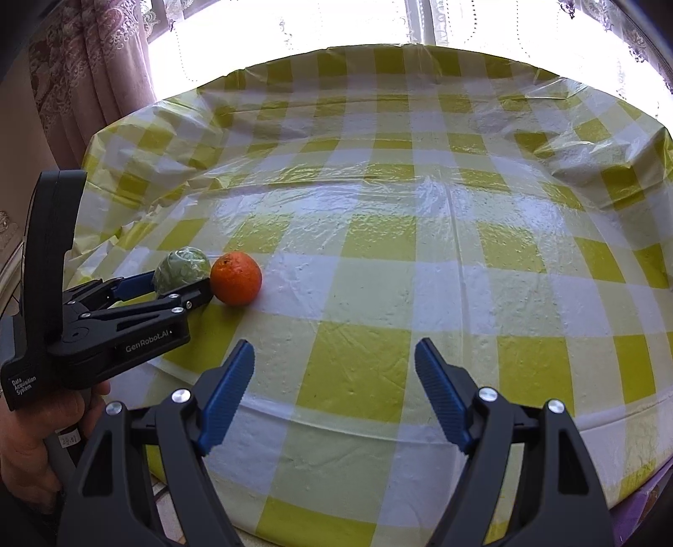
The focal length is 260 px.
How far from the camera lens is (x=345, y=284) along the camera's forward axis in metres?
0.178

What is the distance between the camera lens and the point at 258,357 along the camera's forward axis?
15.1 cm

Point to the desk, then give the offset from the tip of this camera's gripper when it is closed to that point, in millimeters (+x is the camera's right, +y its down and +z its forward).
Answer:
(421, 274), offset (58, -39, 44)

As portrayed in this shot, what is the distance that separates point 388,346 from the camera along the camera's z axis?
14.3cm

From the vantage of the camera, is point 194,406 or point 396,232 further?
point 396,232

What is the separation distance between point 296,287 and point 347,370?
7.2cm

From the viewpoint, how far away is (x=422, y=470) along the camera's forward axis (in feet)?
0.309

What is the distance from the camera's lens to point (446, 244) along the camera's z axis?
0.616 ft

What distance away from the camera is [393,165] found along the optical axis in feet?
0.945

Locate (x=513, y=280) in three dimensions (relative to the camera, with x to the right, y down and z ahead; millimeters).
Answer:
(128, 3, 155)

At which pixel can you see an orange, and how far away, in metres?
[236,279], 0.161 metres

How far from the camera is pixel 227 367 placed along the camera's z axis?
88 mm

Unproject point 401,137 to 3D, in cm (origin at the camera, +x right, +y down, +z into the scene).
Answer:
(10.0, -21.2, 34.4)

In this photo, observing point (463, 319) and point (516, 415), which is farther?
point (463, 319)

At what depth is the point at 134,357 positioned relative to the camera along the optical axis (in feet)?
0.308

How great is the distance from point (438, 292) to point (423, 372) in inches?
2.87

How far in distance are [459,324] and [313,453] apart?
0.365ft

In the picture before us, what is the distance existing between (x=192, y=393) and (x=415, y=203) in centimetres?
22.8

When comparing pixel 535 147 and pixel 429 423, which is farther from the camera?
pixel 535 147
